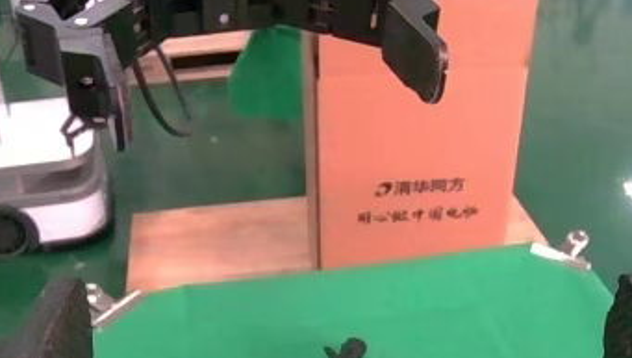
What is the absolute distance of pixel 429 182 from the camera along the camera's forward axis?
0.908m

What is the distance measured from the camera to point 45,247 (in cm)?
107.3

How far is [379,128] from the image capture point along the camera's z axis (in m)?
0.869

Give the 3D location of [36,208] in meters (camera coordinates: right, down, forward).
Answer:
(-0.365, 0.040, 1.048)

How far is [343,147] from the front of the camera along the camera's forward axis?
0.875m

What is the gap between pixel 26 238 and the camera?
1048mm

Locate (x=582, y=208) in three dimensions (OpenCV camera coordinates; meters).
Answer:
(0.362, 0.042, 1.106)

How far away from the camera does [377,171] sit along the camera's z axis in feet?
2.931

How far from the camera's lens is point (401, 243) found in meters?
0.942

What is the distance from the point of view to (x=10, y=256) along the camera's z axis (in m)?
1.063

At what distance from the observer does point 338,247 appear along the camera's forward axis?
36.80 inches
